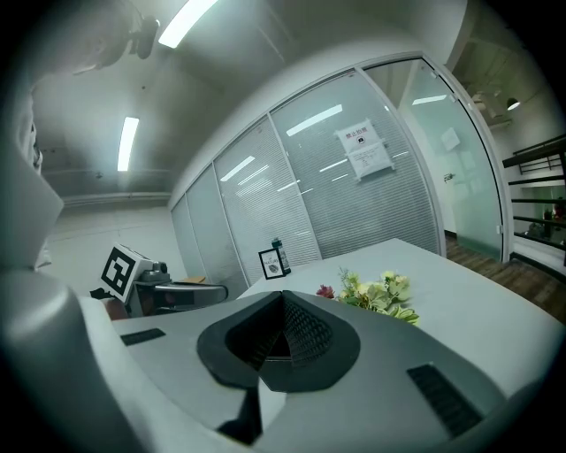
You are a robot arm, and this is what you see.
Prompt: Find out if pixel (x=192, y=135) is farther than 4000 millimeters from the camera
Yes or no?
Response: No

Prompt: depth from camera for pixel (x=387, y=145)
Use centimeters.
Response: It's roughly 84.3 centimeters from the lens.

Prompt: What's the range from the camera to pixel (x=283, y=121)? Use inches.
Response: Close to 48.9 inches.

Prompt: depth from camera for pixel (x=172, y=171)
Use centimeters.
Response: Somewhere near 251.0 centimeters.

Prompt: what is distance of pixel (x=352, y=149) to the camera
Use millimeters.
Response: Roughly 981 millimeters from the viewpoint.

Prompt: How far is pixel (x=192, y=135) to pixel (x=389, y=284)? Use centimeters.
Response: The distance is about 322.0 centimeters.

